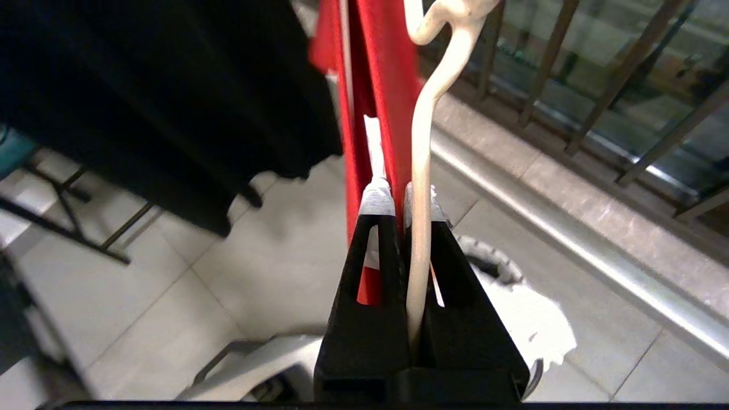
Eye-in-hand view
Find out if the surface at (533,217) is farther than 60 centimetres from the camera
(yes/no)
Answer:
yes
Can you tell how far the surface at (573,392) is from the camera (centimetres)? Roughly is fine.
Answer:
98 centimetres from the camera.
Report the depth value at the surface at (162,252). (Unit: centimetres) Roughly is fine.
Answer:
Roughly 137 centimetres from the viewpoint.
In terms of distance from the camera, does the surface at (664,142) exceed the surface at (26,187)? (yes/no)
Answer:
no
Depth estimate for the surface at (480,93), please. (Unit: centimetres) Roughly is fine.
Answer:
Close to 99 centimetres.
Find the distance between the surface at (300,267) and the camera. (Unit: centimetres) Roughly is fine.
Answer:
Its depth is about 122 centimetres.
What is the distance between the surface at (573,392) and the surface at (162,252), measured point to point (centimetres)? Roughly is fine.
Answer:
Around 140 centimetres.
